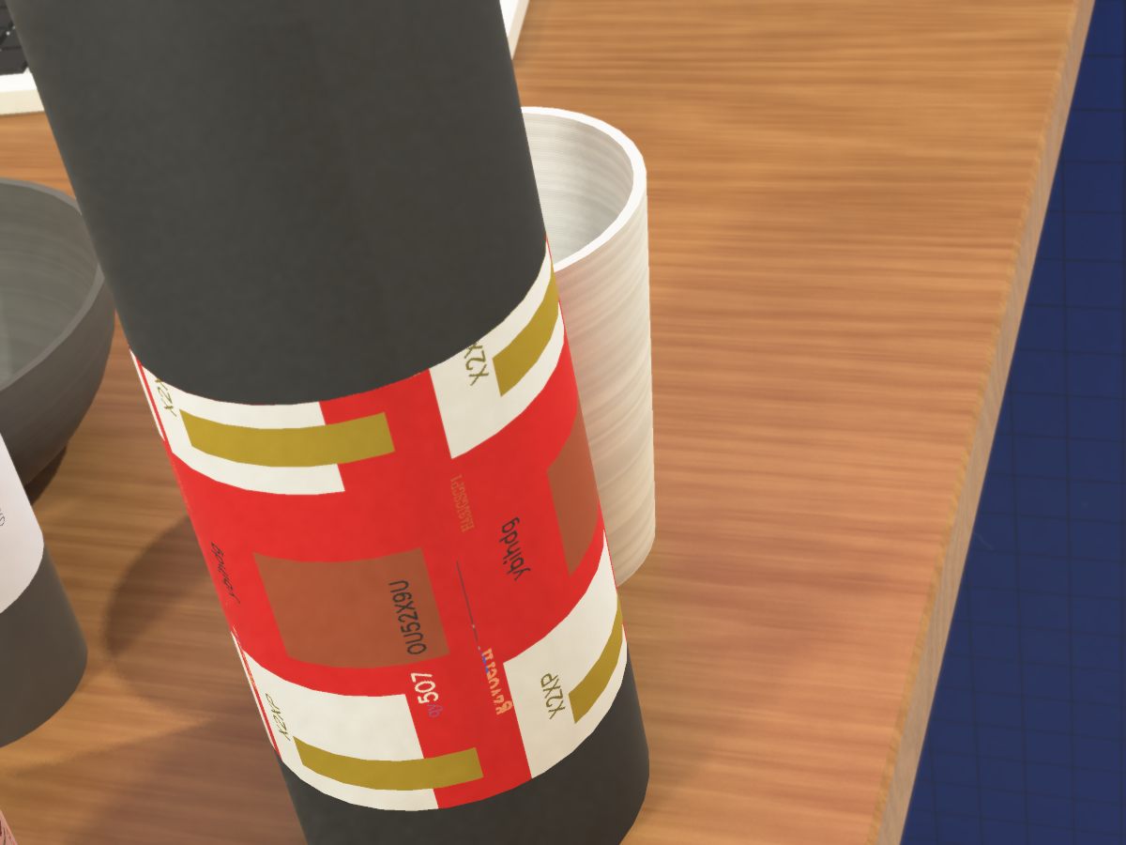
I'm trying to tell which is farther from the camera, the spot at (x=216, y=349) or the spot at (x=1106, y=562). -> the spot at (x=1106, y=562)
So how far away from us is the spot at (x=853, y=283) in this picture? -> 662 millimeters
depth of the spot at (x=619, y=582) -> 569 millimeters
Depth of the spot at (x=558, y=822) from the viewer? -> 478 millimeters
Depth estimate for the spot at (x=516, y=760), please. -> 460 millimeters
